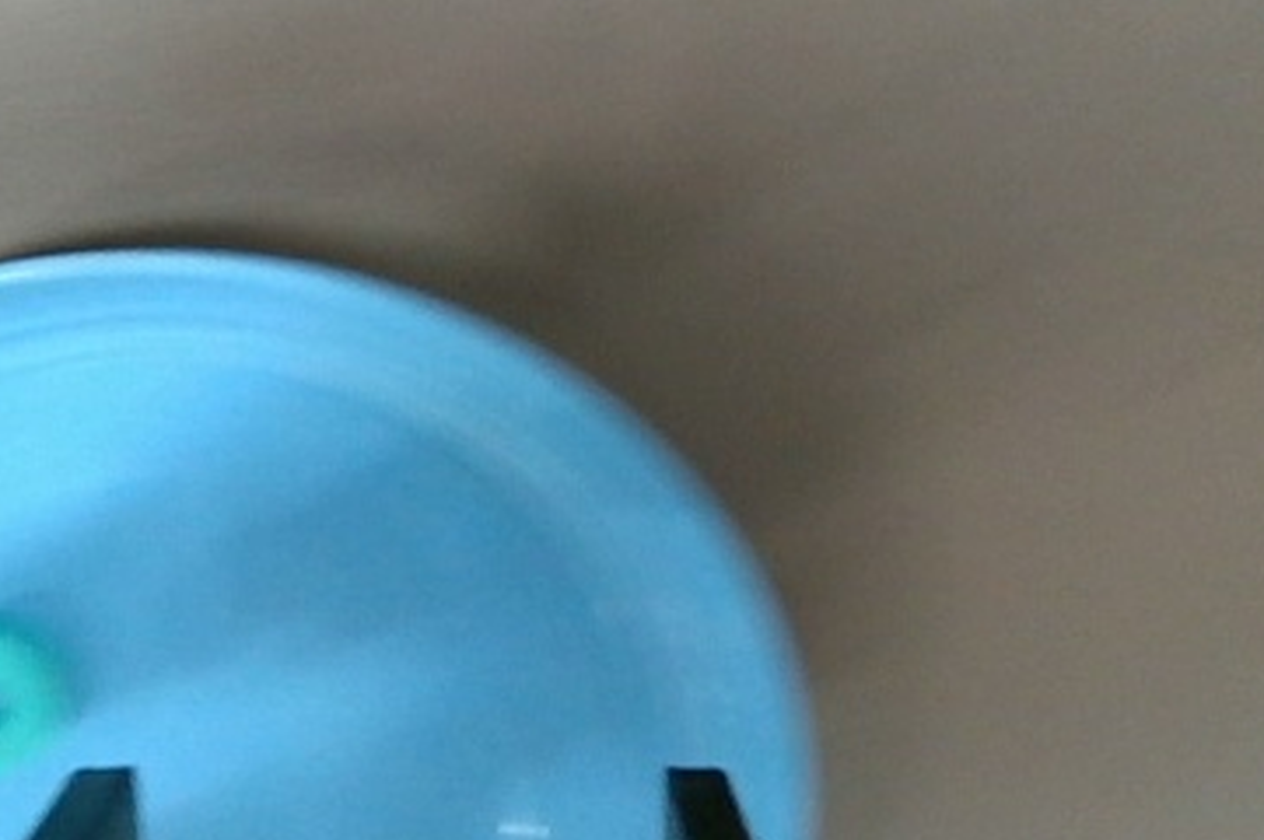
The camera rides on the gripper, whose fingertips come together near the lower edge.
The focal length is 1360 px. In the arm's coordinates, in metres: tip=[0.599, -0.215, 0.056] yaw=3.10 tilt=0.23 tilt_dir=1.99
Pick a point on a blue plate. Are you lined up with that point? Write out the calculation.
Blue plate: pixel (274, 537)
Where the gripper would land: (382, 606)
Gap right in the image ≈ -0.017 m
Gap up in the image ≈ 0.013 m
Image right, in the arm's axes = (cos(yaw), sin(yaw)) = (cos(3.10), sin(3.10)) = (-0.999, 0.042)
Image up, in the arm's axes = (-sin(yaw), cos(yaw)) = (-0.042, -0.999)
Move = gap right × image right + gap up × image up = -0.017 × (-0.999, 0.042) + 0.013 × (-0.042, -0.999) = (0.016, -0.014) m
Target = tip + move = (0.599, -0.215) + (0.016, -0.014) = (0.615, -0.229) m
Distance to move = √(0.016² + (-0.014)²) = 0.021 m
Lined up (within 0.02 m)? 0.021 ≥ 0.02, so no
